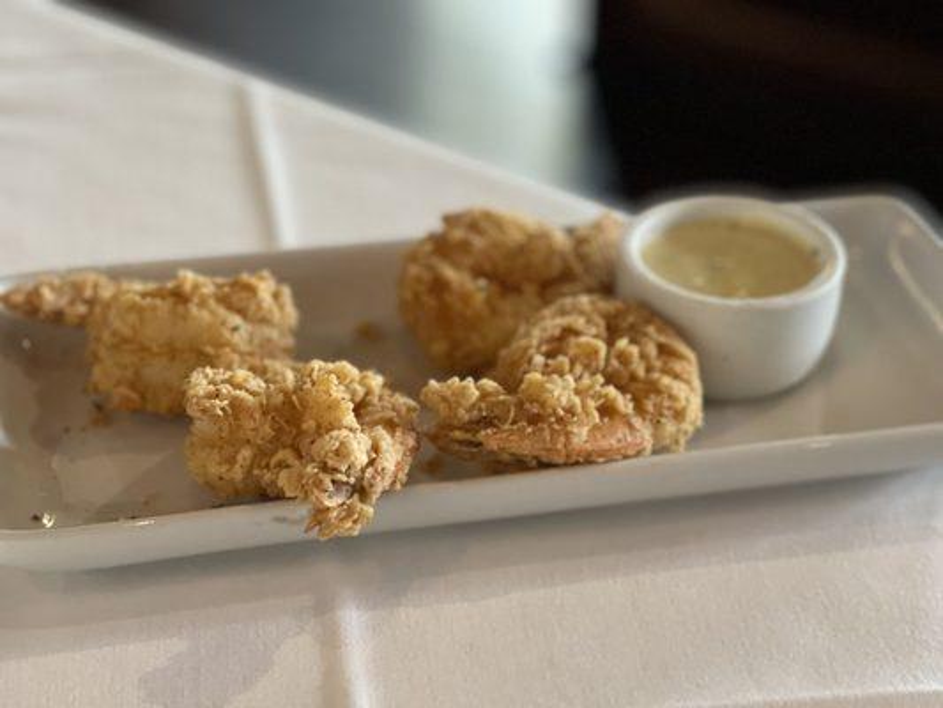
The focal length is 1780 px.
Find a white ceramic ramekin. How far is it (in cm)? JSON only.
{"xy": [742, 323], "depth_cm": 54.3}
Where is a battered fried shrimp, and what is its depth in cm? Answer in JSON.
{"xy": [577, 388], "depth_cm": 50.3}
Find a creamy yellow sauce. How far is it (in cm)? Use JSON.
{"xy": [733, 257], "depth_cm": 57.8}
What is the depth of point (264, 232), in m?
0.644
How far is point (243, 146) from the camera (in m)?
0.691
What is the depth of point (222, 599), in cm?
48.6
